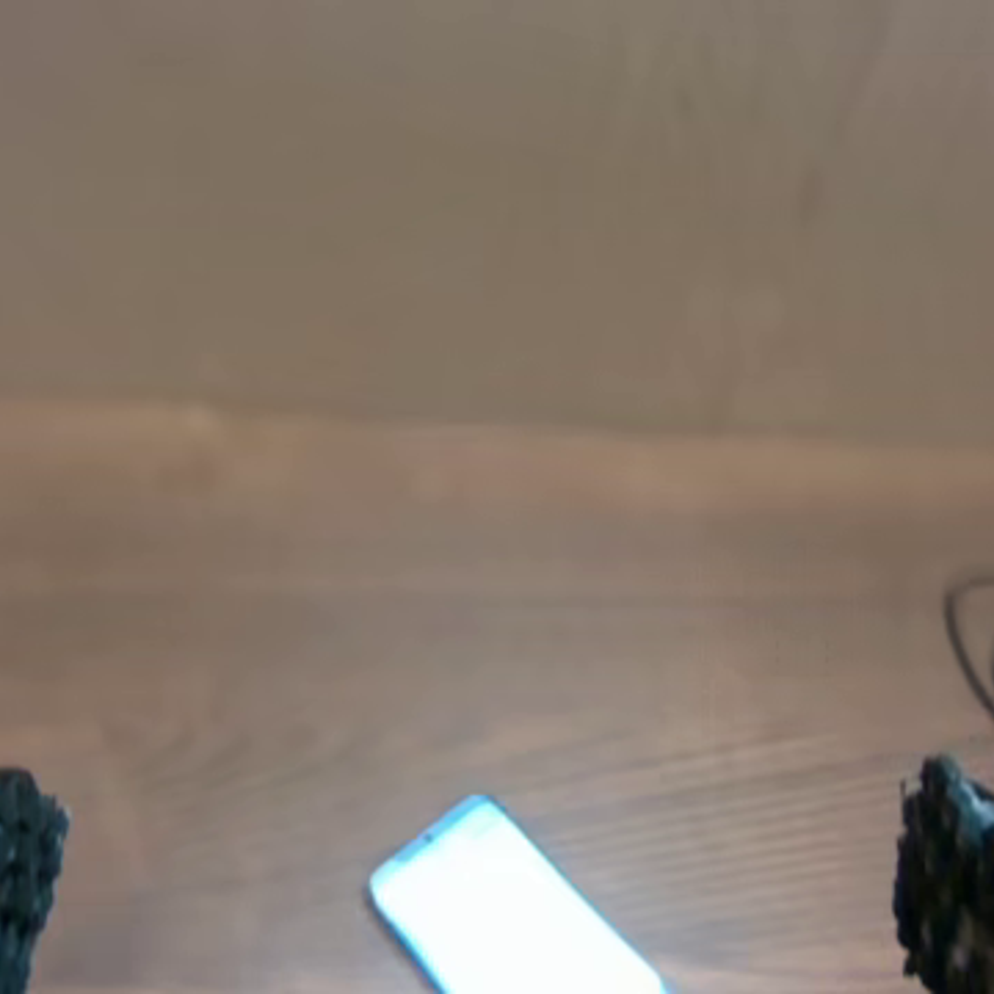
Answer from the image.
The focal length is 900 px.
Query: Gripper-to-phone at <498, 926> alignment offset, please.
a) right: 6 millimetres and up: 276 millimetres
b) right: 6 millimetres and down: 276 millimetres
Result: b)
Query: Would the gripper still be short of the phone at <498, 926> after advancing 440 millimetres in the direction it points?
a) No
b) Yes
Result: a)
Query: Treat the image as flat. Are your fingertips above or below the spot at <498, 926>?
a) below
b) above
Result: b)
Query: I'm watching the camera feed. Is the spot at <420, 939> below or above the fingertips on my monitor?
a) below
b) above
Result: a)
